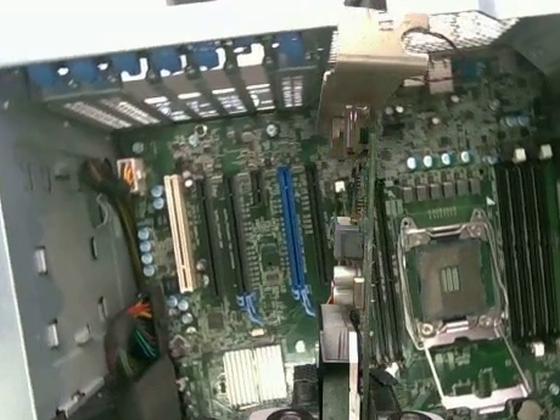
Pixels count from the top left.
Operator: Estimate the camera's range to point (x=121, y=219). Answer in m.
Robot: Approx. 0.361 meters
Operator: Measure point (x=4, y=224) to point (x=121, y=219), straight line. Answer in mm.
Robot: Approx. 136 millimeters
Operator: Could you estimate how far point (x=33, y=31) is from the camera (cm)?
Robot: Approx. 21.7 centimeters
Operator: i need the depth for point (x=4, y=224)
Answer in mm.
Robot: Approx. 226 millimeters
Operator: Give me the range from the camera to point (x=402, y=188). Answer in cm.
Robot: Approx. 35.9 centimeters
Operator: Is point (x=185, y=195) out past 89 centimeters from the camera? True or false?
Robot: False
